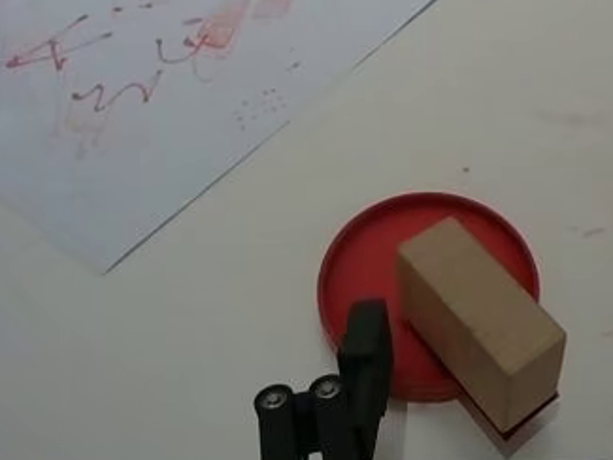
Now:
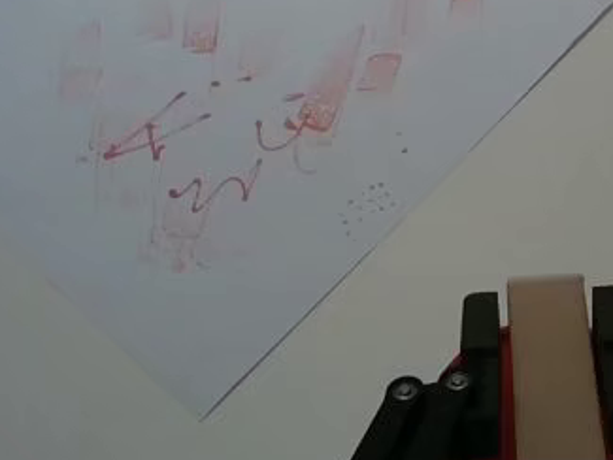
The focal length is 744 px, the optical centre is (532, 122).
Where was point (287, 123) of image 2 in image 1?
[186, 41]
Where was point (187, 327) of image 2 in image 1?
[86, 205]
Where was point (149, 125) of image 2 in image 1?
[52, 41]
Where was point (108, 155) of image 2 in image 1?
[10, 65]
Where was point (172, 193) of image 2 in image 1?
[75, 96]
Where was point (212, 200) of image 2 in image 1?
[114, 102]
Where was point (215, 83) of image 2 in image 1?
[117, 9]
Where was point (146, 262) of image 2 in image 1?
[46, 153]
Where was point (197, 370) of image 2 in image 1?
[95, 239]
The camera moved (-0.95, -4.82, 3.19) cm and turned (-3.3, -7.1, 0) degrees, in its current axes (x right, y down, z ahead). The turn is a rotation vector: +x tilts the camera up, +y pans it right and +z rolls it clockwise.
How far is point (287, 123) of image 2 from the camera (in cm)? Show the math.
In image 1: (186, 41)
Lens distortion: small
With the camera's turn undone = (186, 41) rotated by (3.3, 7.1, 0) degrees = (290, 2)
Parallax in y = 2 − 123 = -121 px
Pixels from centre = 2 − 122 = -120 px
Depth = (focal length × move down − pixels from centre × move ahead) ÷ parallax = (744 × (-4.82) − (-120) × 3.19) ÷ (-121) = (-3586.08 − (-382.8)) ÷ (-121) = -3203.28 ÷ (-121) = 26.5 cm
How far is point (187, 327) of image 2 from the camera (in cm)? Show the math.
In image 1: (86, 205)
Lens distortion: small
With the camera's turn undone = (86, 205) rotated by (3.3, 7.1, 0) degrees = (205, 158)
Parallax in y = 158 − 327 = -169 px
Pixels from centre = 158 − 122 = 36 px
Depth = (focal length × move down − pixels from centre × move ahead) ÷ parallax = (744 × (-4.82) − 36 × 3.19) ÷ (-169) = (-3586.08 − 114.84) ÷ (-169) = -3700.92 ÷ (-169) = 21.9 cm
